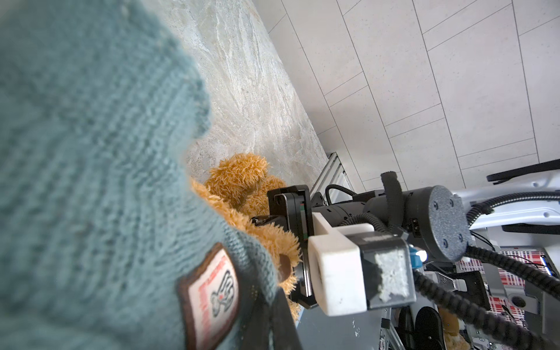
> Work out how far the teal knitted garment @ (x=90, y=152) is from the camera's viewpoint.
4.4cm, roughly.
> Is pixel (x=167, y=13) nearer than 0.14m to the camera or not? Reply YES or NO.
NO
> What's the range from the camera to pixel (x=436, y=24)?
The depth is 43.2cm.
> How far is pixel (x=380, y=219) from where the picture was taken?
It's about 18.2cm away.
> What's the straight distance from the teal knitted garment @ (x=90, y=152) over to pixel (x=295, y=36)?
Close to 67.9cm.
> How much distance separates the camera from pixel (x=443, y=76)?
The camera is 46.8cm from pixel (x=443, y=76).
